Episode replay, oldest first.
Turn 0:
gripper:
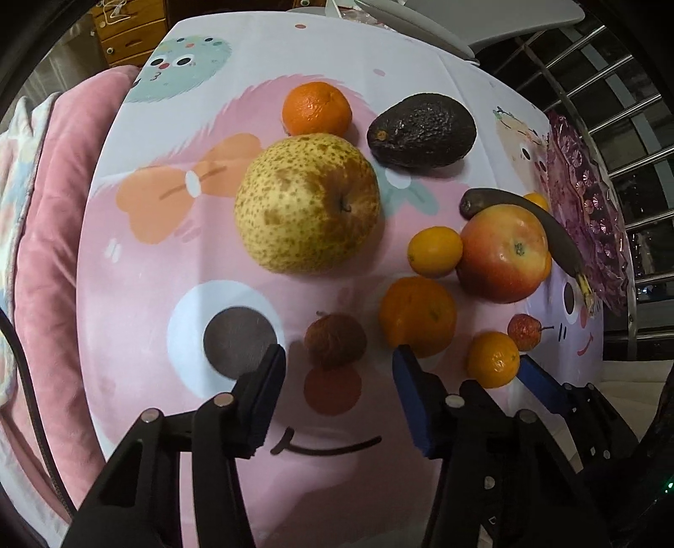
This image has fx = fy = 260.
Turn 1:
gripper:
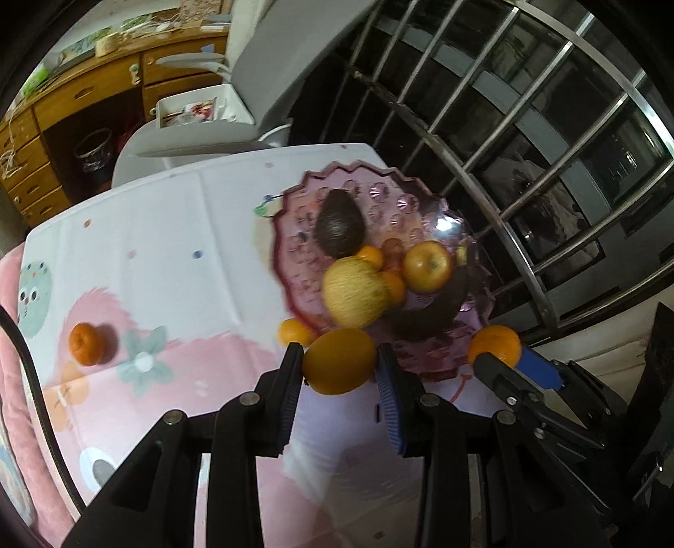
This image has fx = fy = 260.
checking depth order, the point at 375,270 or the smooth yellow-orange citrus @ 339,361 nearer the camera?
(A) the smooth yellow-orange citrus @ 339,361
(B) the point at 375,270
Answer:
A
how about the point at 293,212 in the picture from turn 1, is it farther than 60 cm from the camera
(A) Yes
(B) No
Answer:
B
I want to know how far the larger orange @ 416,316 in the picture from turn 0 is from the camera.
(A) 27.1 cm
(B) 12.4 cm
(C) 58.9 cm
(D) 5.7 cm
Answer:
B
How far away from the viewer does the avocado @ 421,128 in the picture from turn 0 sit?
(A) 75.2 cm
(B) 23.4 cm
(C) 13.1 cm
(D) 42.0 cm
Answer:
C
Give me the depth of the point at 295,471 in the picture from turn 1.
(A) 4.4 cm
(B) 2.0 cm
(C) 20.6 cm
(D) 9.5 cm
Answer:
C
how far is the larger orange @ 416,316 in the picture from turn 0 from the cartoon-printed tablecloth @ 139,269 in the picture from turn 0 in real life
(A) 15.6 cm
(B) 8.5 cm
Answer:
A
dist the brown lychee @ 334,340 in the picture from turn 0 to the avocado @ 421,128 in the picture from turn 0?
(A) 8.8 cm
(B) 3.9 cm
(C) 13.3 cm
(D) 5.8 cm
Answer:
C
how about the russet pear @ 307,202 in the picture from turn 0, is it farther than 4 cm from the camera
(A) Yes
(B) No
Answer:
A
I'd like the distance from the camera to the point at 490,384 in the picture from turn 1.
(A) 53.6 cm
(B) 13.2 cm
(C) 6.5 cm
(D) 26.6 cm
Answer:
B
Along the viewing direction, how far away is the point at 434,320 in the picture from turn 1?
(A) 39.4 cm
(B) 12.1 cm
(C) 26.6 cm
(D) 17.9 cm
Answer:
C
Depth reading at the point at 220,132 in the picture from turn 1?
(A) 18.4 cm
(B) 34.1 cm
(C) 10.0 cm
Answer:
B
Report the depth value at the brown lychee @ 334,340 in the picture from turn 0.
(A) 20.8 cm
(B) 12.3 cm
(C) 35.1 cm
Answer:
B
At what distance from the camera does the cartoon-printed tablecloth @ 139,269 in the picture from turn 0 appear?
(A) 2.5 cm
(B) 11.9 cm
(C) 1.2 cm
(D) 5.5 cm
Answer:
B
